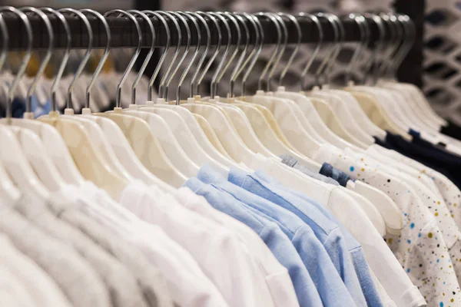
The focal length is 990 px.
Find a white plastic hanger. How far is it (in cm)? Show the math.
Location: (84, 140)
Opposite edges: (59, 10), (113, 197)
Span in the image = sqrt((113 - 59)^2 + (197 - 10)^2) = 195 px
Actual span ≈ 16.3 cm
Depth = focal length * actual span / span in the image = 990 * 16.3 / 195 = 82.8 cm
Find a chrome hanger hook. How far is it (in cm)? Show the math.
Location: (46, 56)
Opposite edges: (30, 113), (43, 12)
Span in the image = sqrt((43 - 30)^2 + (113 - 12)^2) = 102 px
Actual span ≈ 8.4 cm
Depth = focal length * actual span / span in the image = 990 * 8.4 / 102 = 81.5 cm
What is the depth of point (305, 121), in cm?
103.6
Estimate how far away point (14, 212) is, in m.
0.707
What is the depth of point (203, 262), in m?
0.733
